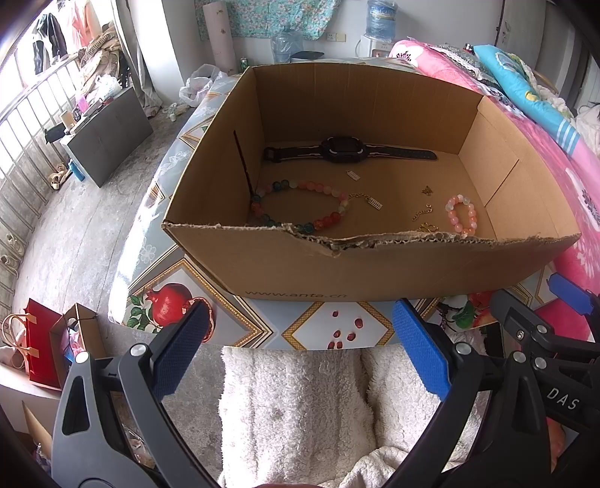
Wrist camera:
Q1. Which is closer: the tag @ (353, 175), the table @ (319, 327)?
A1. The table.

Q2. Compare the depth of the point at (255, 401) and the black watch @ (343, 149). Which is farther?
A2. Looks like the black watch @ (343, 149).

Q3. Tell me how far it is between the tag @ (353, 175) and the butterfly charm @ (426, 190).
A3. roughly 9.0 cm

